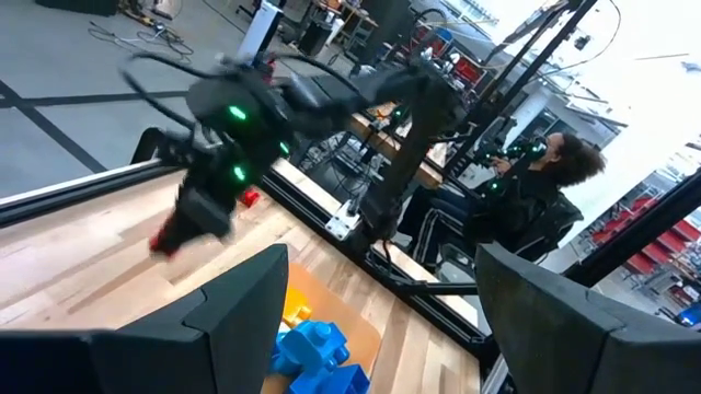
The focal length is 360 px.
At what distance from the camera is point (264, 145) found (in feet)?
1.34

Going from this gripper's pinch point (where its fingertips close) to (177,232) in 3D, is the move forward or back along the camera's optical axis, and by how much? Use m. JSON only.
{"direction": "forward", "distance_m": 0.300}

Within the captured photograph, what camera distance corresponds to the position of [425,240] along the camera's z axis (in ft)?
6.84

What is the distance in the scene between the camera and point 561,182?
1.98 meters

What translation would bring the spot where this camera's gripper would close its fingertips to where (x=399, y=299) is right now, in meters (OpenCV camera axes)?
(0.091, 0.196, 0.662)

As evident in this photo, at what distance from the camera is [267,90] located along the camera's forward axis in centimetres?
39.0

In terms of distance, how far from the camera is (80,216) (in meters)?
0.49

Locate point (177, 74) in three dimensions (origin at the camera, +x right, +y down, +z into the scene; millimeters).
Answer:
(-1543, -1108, 3116)

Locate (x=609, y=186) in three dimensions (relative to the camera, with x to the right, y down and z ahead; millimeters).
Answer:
(2315, -123, 3170)

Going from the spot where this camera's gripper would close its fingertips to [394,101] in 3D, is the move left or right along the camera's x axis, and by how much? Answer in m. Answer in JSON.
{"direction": "right", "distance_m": 0.050}

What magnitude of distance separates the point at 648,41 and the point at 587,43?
22.43 inches

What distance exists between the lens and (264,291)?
82mm

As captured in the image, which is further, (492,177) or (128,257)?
(492,177)

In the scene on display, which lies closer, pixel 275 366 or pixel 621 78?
pixel 275 366

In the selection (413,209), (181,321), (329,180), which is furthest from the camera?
(329,180)

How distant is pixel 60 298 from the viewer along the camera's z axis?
398 mm

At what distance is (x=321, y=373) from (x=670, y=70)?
5079mm

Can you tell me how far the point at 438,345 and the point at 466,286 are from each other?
0.436 feet

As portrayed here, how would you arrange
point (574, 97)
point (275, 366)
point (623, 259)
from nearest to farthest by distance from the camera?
point (275, 366) → point (623, 259) → point (574, 97)

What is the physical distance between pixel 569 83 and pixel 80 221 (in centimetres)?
515.9

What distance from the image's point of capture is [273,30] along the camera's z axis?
265.0 cm

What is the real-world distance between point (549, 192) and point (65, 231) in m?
2.12

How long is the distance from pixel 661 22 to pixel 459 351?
4794 mm

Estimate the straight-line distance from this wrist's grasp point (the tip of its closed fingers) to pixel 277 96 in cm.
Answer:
34.2

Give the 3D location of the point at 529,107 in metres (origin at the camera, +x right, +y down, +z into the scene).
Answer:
(2.316, -1.211, 4.621)

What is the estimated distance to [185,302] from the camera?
0.07 m

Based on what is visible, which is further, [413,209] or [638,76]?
[638,76]
